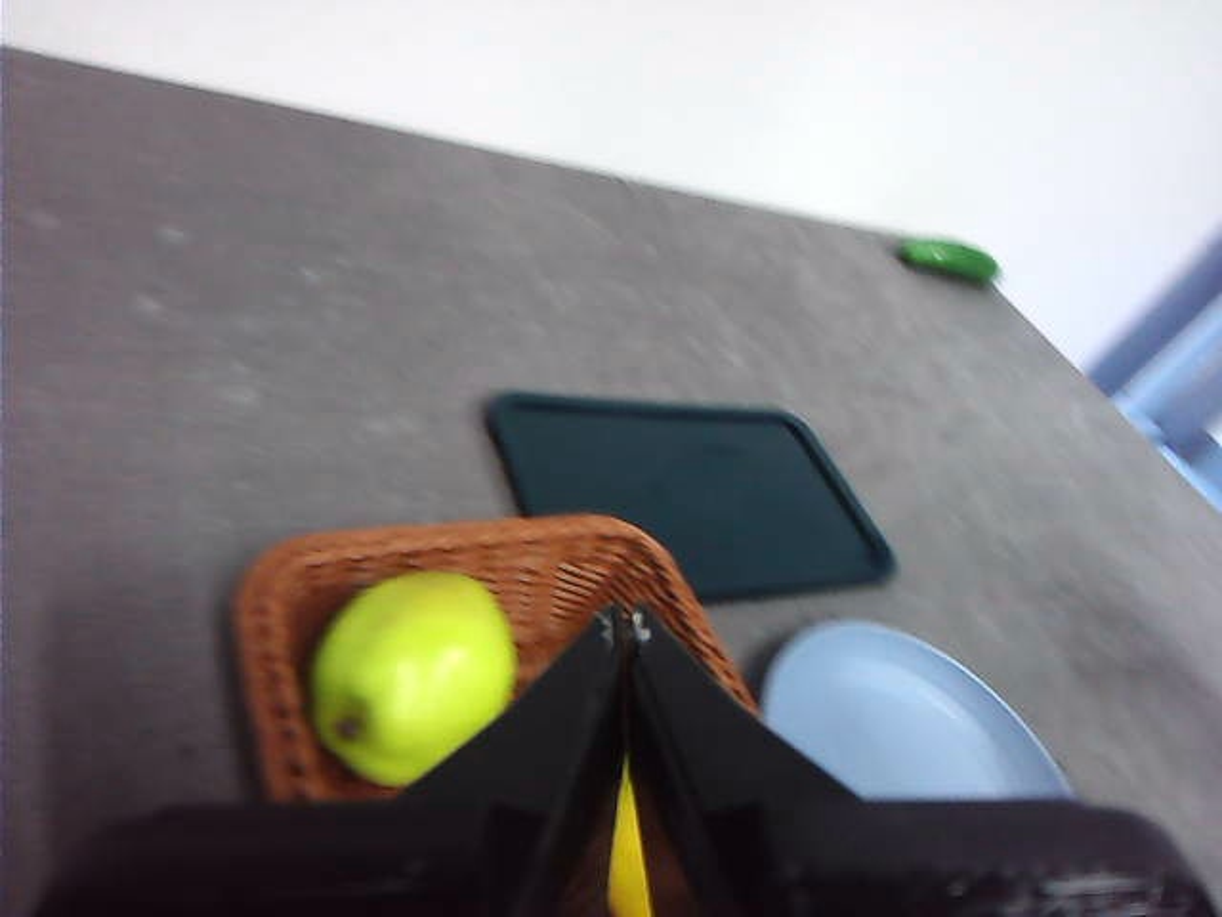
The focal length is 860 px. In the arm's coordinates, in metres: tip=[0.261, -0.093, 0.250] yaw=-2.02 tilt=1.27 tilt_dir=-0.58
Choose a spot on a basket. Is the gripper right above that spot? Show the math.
Basket: at (554, 572)
Where the gripper would land: below the image
Gap right in the image ≈ 0.047 m
Gap up in the image ≈ 0.201 m
Image right, in the arm's axes = (cos(yaw), sin(yaw)) = (cos(-2.02), sin(-2.02)) = (-0.434, -0.901)
Image up, in the arm's axes = (-sin(yaw), cos(yaw)) = (0.901, -0.434)
Move = gap right × image right + gap up × image up = 0.047 × (-0.434, -0.901) + 0.201 × (0.901, -0.434) = (0.161, -0.130) m
Target = tip + move = (0.261, -0.093) + (0.161, -0.130) = (0.422, -0.223) m
Distance to move = √(0.161² + (-0.130)²) = 0.207 m
Lined up (within 0.02 m)? 0.207 ≥ 0.02, so no
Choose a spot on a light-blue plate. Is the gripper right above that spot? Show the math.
Light-blue plate: at (881, 707)
Where the gripper would land: below the image
Gap right in the image ≈ 0.265 m
Gap up in the image ≈ 0.215 m
Image right, in the arm's axes = (cos(yaw), sin(yaw)) = (cos(-2.02), sin(-2.02)) = (-0.434, -0.901)
Image up, in the arm's axes = (-sin(yaw), cos(yaw)) = (0.901, -0.434)
Move = gap right × image right + gap up × image up = 0.265 × (-0.434, -0.901) + 0.215 × (0.901, -0.434) = (0.079, -0.332) m
Target = tip + move = (0.261, -0.093) + (0.079, -0.332) = (0.340, -0.425) m
Distance to move = √(0.079² + (-0.332)²) = 0.341 m
Lined up (within 0.02 m)? 0.341 ≥ 0.02, so no
